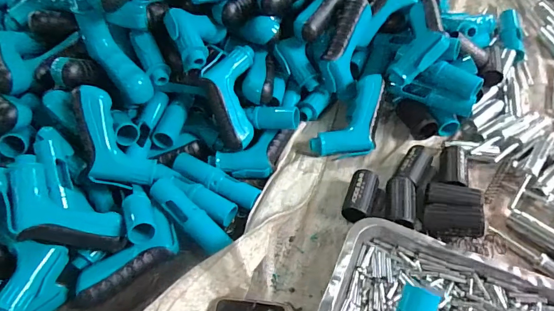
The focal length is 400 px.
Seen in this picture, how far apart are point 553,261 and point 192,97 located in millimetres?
496

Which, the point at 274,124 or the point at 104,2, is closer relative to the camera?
the point at 104,2

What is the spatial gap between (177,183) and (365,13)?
0.342 m

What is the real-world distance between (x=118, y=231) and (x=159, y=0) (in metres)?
0.300

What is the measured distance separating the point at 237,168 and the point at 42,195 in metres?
0.227

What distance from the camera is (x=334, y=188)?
52.1cm

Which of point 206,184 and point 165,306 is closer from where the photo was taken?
point 165,306

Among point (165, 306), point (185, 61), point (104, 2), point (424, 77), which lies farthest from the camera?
point (424, 77)

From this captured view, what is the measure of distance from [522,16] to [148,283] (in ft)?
2.617

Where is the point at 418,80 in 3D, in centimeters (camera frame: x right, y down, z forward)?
(19.8, -10.6, 55.8)

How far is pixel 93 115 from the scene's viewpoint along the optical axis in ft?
1.511

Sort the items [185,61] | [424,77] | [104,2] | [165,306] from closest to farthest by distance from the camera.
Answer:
[165,306] < [104,2] < [185,61] < [424,77]

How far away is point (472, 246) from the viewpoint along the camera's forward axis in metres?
0.446

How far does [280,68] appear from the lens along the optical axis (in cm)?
58.4

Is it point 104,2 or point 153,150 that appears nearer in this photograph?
point 104,2

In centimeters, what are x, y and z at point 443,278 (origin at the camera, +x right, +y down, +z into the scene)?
(17.5, 12.9, 41.7)

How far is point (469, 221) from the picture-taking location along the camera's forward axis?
1.443 feet

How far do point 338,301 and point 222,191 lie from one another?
0.628ft

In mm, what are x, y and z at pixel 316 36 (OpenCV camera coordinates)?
(55, -165, 554)

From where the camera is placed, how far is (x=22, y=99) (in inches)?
19.94

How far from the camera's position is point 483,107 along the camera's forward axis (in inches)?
23.05

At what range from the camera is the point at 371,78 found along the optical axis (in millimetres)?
554

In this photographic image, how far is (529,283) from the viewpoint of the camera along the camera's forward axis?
0.400 m
